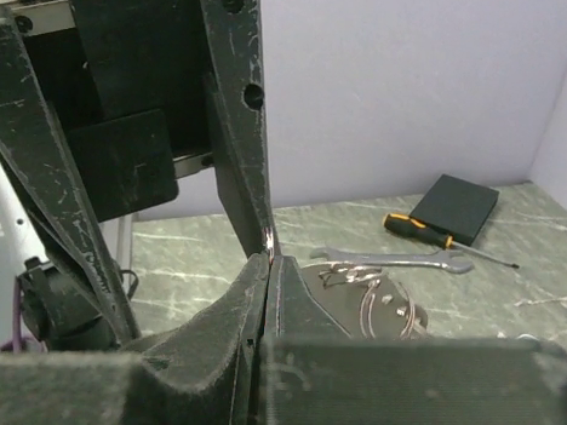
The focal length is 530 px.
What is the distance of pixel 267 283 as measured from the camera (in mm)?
118

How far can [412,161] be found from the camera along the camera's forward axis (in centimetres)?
89.5

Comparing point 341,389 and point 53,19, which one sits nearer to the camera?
point 341,389

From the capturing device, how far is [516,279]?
0.718 metres

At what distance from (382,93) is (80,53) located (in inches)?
26.76

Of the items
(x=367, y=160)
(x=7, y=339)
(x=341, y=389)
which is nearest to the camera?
(x=341, y=389)

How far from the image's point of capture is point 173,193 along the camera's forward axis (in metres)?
0.231

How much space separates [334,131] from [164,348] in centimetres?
76.5

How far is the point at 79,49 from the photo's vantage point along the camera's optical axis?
0.592 feet

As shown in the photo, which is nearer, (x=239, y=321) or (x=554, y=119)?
(x=239, y=321)

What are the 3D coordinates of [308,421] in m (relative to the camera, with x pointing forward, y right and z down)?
(0.031, 0.001, 0.012)

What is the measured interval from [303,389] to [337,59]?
2.528 feet

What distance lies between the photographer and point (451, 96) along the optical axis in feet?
2.755

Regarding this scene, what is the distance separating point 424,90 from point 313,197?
9.86 inches

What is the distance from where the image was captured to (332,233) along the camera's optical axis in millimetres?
795

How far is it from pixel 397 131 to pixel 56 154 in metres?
0.743

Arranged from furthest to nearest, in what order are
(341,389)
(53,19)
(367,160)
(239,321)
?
1. (367,160)
2. (53,19)
3. (239,321)
4. (341,389)

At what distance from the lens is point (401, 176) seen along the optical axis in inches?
35.70

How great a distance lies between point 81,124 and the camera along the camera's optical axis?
7.69 inches

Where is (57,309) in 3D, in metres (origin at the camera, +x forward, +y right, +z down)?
(0.474, -0.201, 0.086)

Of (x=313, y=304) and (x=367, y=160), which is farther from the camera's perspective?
(x=367, y=160)

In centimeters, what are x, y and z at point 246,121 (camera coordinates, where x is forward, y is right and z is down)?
(18.6, -1.3, -3.2)
